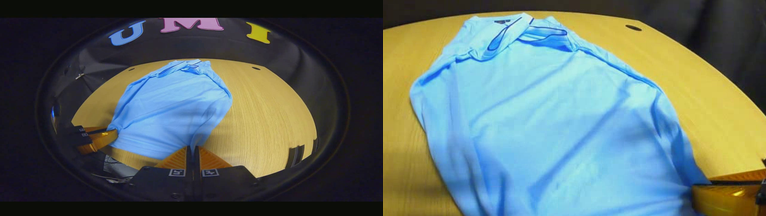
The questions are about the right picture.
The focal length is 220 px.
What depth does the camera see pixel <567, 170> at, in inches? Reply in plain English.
Looking through the camera, pixel <567, 170> is about 6.8 in away.
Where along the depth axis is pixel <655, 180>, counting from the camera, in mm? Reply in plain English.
Along the camera's viewing axis, pixel <655, 180> is 179 mm out.
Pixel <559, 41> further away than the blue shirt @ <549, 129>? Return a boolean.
true
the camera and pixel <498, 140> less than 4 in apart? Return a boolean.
false
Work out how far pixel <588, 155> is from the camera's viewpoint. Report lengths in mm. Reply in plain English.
From the lens, pixel <588, 155> is about 189 mm away.
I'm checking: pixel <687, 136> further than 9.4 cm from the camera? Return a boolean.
true
